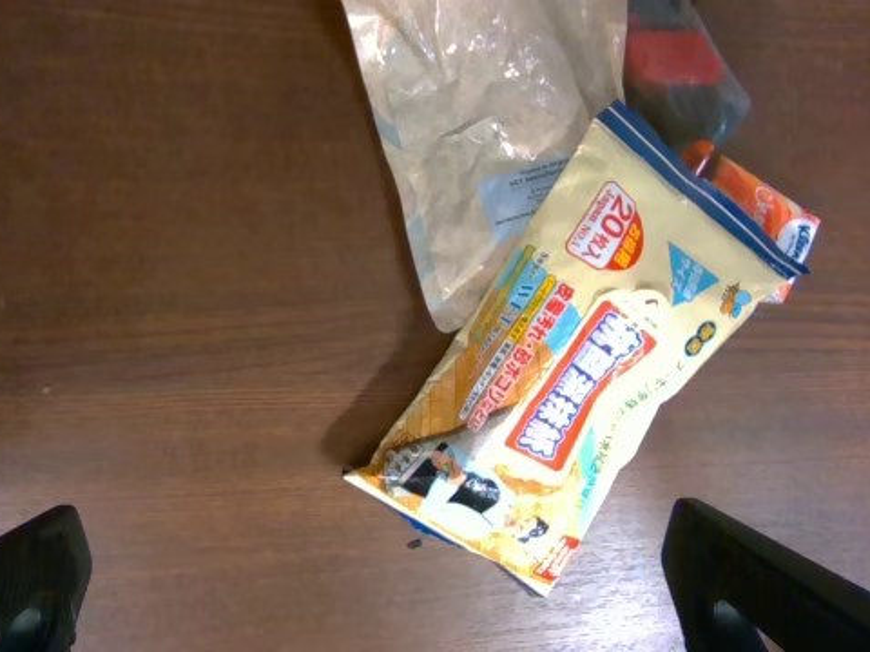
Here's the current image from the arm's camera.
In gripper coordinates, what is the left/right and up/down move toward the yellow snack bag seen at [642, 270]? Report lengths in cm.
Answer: 12.3 to the right, then 2.5 down
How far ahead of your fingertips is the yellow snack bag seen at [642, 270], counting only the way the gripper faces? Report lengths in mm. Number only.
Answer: 189
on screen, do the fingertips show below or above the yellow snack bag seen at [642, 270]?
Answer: below
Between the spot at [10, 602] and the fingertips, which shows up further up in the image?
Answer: the fingertips
